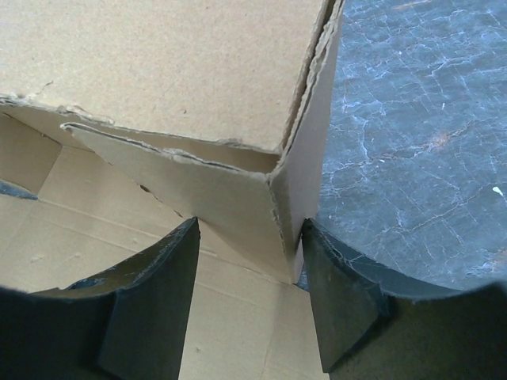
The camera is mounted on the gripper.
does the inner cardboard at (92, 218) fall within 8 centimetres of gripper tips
No.
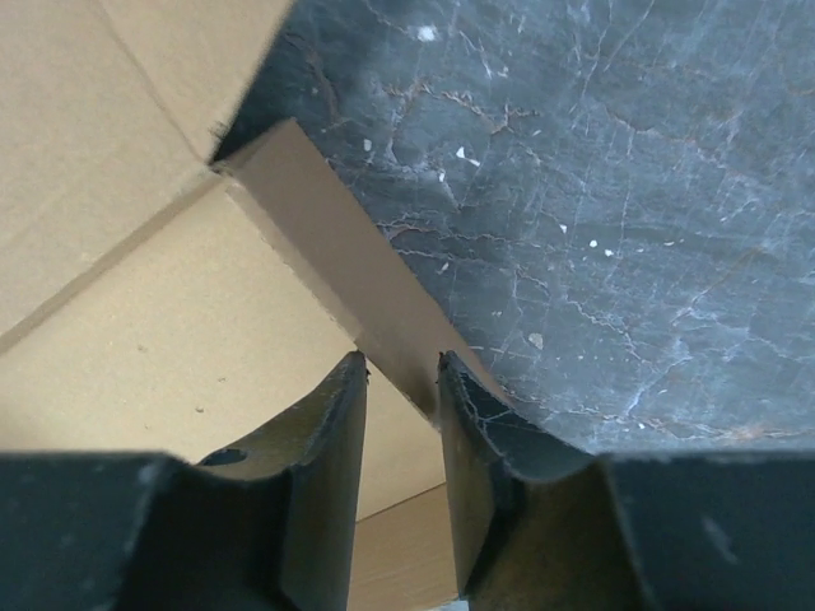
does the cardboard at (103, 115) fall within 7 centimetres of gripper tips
No.
